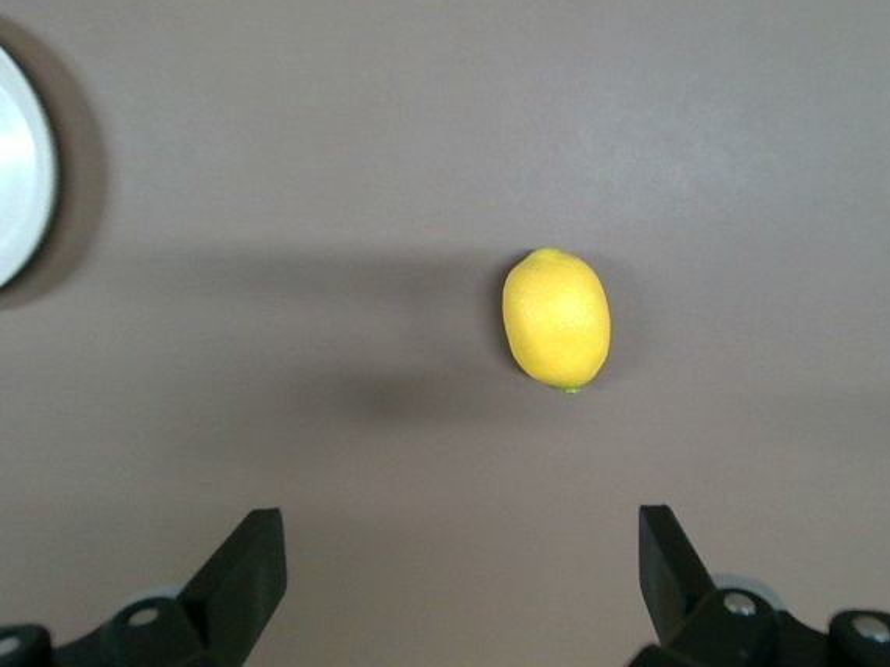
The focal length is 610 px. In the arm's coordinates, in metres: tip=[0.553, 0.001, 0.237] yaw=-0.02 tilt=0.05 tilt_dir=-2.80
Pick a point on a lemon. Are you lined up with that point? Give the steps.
Lemon: pixel (554, 320)
Where the gripper would land: (501, 334)
Error right in the picture ≈ 0.033 m
Error up in the picture ≈ 0.021 m
Picture right, in the arm's axes = (cos(yaw), sin(yaw)) = (cos(-0.02), sin(-0.02)) = (1.000, -0.020)
Picture up, in the arm's axes = (-sin(yaw), cos(yaw)) = (0.020, 1.000)
Move = error right · picture right + error up · picture up = 0.033 · (1.000, -0.020) + 0.021 · (0.020, 1.000) = (0.033, 0.020) m
New position = tip + move = (0.553, 0.001) + (0.033, 0.020) = (0.586, 0.021) m
Distance to move = √(0.033² + 0.020²) = 0.039 m
Lined up (within 0.02 m)? 0.039 ≥ 0.02, so no
